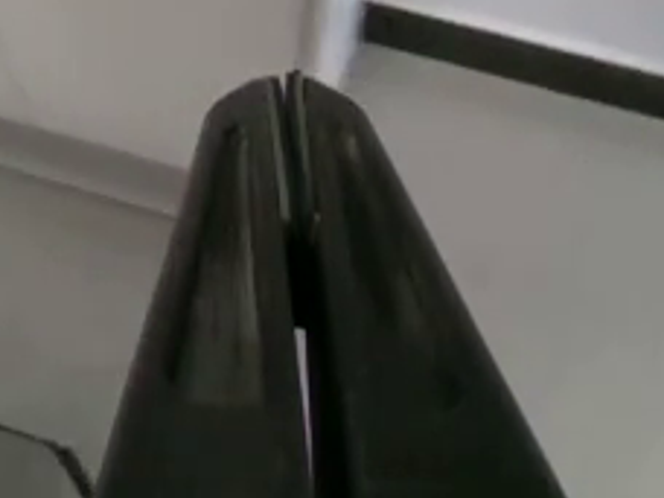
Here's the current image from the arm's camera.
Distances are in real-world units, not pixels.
Euclidean the spot at pixel [74, 429]–the spot at pixel [53, 368] = 77 millimeters
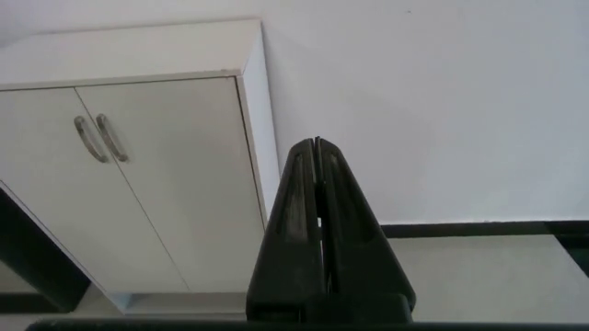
Euclidean the spot at pixel [392, 151]–the spot at pixel [105, 243] = 983 millimeters
